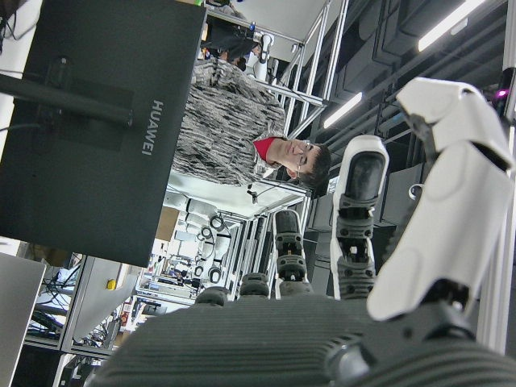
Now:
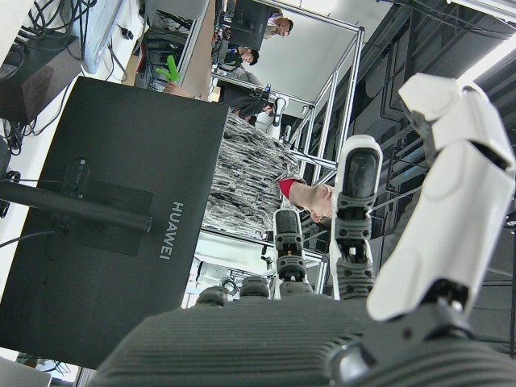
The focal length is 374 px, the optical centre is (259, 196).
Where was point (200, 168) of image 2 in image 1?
[179, 68]
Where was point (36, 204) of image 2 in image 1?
[22, 94]
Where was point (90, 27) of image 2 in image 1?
out of view
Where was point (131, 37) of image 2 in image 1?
out of view
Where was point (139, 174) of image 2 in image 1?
[120, 73]
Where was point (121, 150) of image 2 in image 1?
[101, 49]
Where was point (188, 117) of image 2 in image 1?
[166, 18]
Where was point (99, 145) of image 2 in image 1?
[79, 44]
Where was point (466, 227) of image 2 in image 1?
moved
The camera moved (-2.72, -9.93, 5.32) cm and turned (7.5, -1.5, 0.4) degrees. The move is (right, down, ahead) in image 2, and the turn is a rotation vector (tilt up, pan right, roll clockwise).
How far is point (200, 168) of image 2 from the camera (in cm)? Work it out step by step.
Match in image 1: (179, 68)
Lens distortion: small
Corrected for the turn = (179, 68) rotated by (-7.5, 1.5, -0.4) degrees = (191, 122)
Disparity in y = 122 − 168 = -46 px
Pixels from centre = 122 − 196 = -74 px
Depth = (focal length × move down − pixels from centre × move ahead) / disparity = (374 × (-9.93) − (-74) × 5.32) / (-46) = (-3713.82 − (-393.68)) / (-46) = -3320.14 / (-46) = 72.2 cm
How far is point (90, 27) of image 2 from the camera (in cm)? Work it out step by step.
Match in image 1: out of view, so can't triangulate
Depth ≈ 89.2 cm
